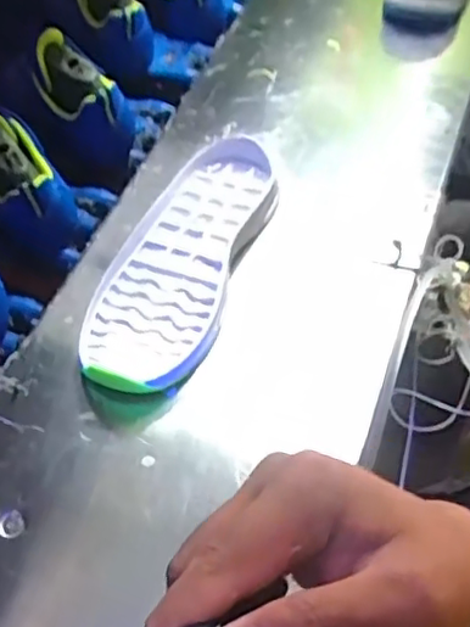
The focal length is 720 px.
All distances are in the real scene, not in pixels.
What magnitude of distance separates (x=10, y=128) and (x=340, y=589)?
484 mm

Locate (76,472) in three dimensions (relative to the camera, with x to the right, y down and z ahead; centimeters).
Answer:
(-9.6, 9.6, 41.8)

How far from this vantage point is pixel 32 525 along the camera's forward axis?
1.305 ft

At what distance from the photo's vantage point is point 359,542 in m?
0.230

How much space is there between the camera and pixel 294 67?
0.708 metres

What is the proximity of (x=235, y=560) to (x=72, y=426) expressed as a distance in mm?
238

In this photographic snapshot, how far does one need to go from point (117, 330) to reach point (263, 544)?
283 mm

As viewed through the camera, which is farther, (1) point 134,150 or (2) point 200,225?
(1) point 134,150

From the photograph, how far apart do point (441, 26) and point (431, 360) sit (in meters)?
0.361

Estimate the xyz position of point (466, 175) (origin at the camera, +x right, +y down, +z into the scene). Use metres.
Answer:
(0.280, -0.160, 0.940)

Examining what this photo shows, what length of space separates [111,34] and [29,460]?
1.633ft

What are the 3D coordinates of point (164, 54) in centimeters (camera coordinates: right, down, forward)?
(-7.4, -25.7, 78.7)

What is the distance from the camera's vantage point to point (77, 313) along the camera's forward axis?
1.662ft

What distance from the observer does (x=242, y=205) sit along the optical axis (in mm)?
561

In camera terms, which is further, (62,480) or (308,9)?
(308,9)

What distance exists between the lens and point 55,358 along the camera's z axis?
47.7cm

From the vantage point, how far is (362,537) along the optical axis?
9.08 inches

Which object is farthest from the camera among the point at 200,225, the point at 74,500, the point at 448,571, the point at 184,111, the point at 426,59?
the point at 426,59

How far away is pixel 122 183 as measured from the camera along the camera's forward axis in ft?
2.347

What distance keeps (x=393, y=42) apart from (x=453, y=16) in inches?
2.30

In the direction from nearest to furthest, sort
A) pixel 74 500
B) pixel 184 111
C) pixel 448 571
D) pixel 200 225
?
1. pixel 448 571
2. pixel 74 500
3. pixel 200 225
4. pixel 184 111

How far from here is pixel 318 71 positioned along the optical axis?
2.319ft

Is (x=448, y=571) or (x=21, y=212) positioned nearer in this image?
(x=448, y=571)
